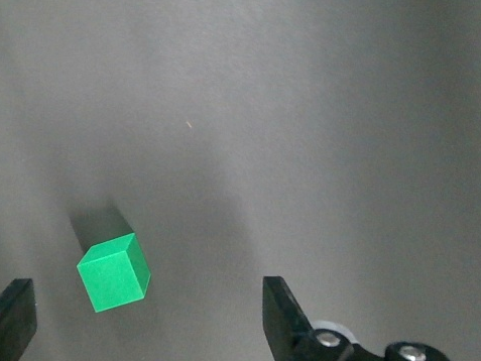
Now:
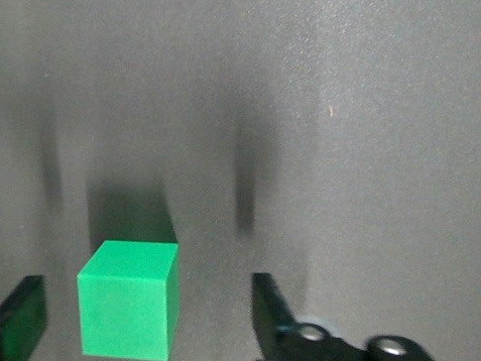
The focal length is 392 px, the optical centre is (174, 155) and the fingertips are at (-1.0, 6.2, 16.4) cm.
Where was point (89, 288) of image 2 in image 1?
[87, 271]
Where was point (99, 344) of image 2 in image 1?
[104, 302]
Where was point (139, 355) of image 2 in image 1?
[128, 300]
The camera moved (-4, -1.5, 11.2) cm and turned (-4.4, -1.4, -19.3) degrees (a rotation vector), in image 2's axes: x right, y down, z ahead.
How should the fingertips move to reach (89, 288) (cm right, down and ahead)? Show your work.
In image 1: (87, 271)
Lens distortion: small
Corrected for the turn = (87, 271) rotated by (4.4, 1.4, 19.3) degrees = (70, 206)
Parallax in y = 206 - 288 = -82 px
Pixels from centre = 206 - 155 = 51 px
Depth = (focal length * move down - pixels from centre * move ahead) / parallax = (392 * (-1.5) - 51 * 11.2) / (-82) = (-588 - 571.2) / (-82) = -1159.2 / (-82) = 14.1 cm
Right of the camera = (x - centre x) * depth / focal length = (89 - 174) * 14.1 / 392 = -3.1 cm
Down from the camera = (y - centre y) * depth / focal length = (288 - 155) * 14.1 / 392 = 4.8 cm
Offset = (right, down, depth) - fingertips = (-3.1, 4.8, 14.1) - (-1.0, 6.2, 16.4) = (-2.1, -1.4, -2.3) cm
Would the fingertips close on that exact spot? maybe
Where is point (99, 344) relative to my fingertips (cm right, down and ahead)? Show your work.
In image 1: (104, 302)
Lens distortion: small
Corrected for the turn = (104, 302) rotated by (4.4, 1.4, 19.3) degrees = (77, 240)
Parallax in y = 240 - 344 = -104 px
Pixels from centre = 240 - 155 = 85 px
Depth = (focal length * move down - pixels from centre * move ahead) / parallax = (392 * (-1.5) - 85 * 11.2) / (-104) = (-588 - 952) / (-104) = -1540 / (-104) = 14.8 cm
Right of the camera = (x - centre x) * depth / focal length = (99 - 174) * 14.8 / 392 = -2.8 cm
Down from the camera = (y - centre y) * depth / focal length = (344 - 155) * 14.8 / 392 = 7.1 cm
Offset = (right, down, depth) - fingertips = (-2.8, 7.1, 14.8) - (-1.0, 6.2, 16.4) = (-1.8, 0.9, -1.6) cm
Would the fingertips close on that exact spot? yes
